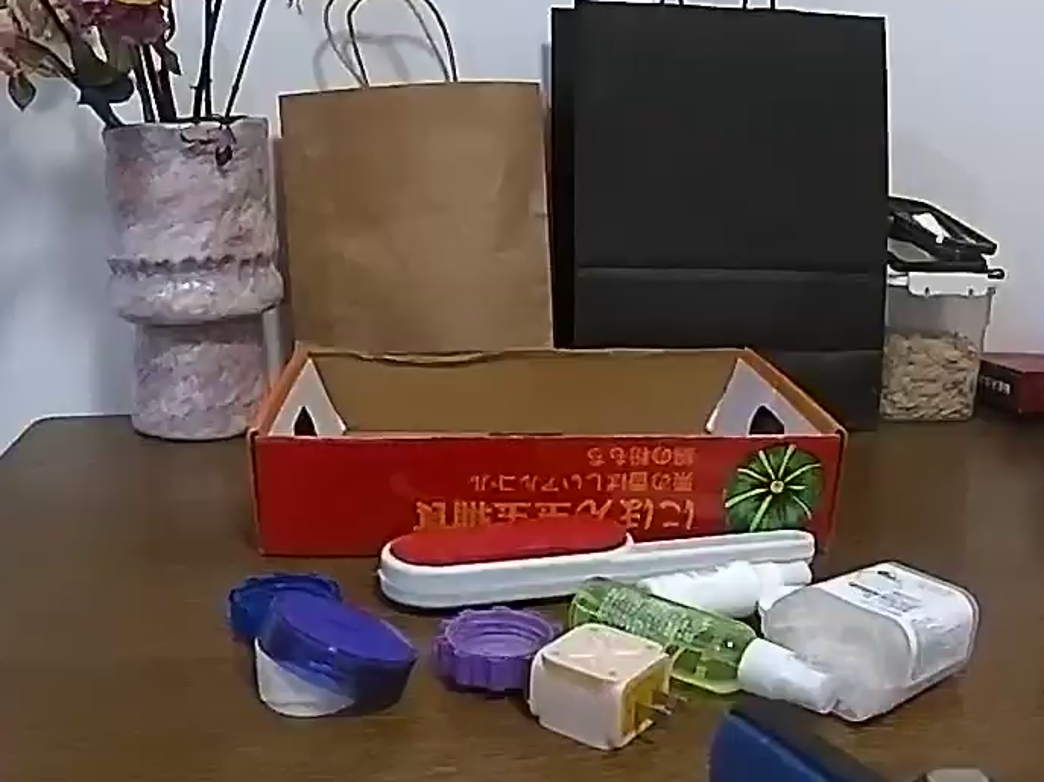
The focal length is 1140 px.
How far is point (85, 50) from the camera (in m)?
0.78
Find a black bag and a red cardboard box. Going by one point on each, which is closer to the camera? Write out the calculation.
Black bag: pixel (718, 145), depth ≈ 80.1 cm
Red cardboard box: pixel (490, 466), depth ≈ 60.7 cm
Comparison: 60.7 < 80.1
Answer: red cardboard box
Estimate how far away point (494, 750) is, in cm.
43.5
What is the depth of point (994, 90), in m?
0.88
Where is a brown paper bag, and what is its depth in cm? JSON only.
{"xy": [414, 192], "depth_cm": 86.1}
